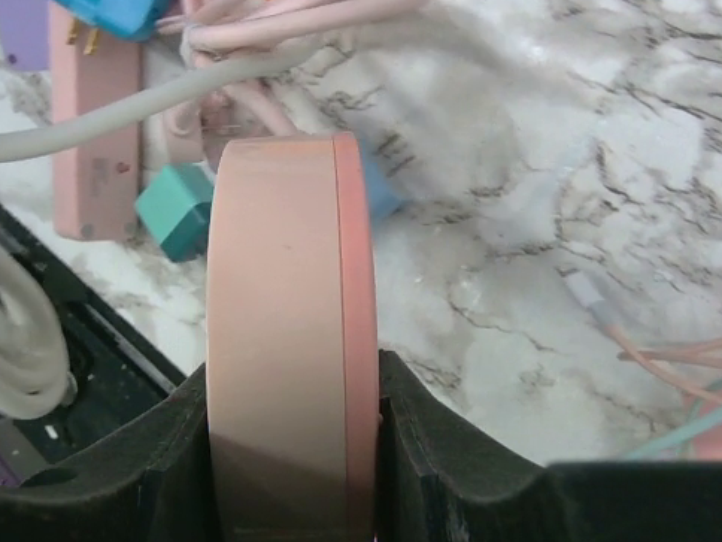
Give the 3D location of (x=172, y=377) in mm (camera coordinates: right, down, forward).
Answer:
(-127, 71, 386)

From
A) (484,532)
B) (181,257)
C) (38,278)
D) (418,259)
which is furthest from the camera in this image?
(38,278)

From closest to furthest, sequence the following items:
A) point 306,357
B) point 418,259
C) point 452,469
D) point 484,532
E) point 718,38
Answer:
point 484,532 → point 452,469 → point 306,357 → point 718,38 → point 418,259

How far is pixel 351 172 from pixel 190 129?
24.1 centimetres

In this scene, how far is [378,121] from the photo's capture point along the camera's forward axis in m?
0.30

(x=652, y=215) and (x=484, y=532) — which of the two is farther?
(x=652, y=215)

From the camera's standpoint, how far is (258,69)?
0.21 m

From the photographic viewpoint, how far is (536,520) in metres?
0.04

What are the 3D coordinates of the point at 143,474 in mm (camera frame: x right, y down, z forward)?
(-27, 25, 70)

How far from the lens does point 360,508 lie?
0.10 m

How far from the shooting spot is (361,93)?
30.1 cm

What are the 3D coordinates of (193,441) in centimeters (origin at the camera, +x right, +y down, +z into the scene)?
(-2.5, 2.6, 8.7)

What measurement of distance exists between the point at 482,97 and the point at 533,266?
0.08 metres

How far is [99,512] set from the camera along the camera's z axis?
52 millimetres

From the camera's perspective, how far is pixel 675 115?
0.816ft

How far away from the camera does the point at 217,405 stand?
0.320 ft

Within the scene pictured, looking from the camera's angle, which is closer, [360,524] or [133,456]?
[133,456]

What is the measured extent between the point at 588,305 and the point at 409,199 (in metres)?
0.10

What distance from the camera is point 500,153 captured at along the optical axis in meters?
0.28

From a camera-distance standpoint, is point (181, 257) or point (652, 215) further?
point (181, 257)

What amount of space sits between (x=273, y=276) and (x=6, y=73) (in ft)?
1.35

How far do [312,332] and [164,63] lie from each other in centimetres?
30.7

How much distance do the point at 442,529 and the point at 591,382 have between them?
240 mm
